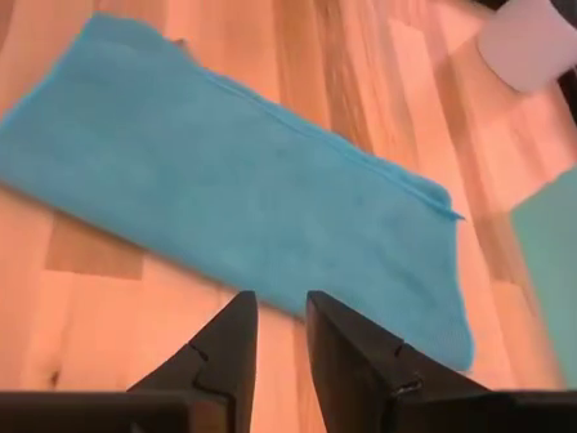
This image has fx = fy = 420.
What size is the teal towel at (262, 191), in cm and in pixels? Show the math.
Physical span ~ 30.1 cm
Edges: (38, 87), (456, 282)
Span in the image = sqrt((456 - 38)**2 + (282 - 87)**2) = 461 px
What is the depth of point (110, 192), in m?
0.227
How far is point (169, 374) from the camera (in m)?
0.063
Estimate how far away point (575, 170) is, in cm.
32.3
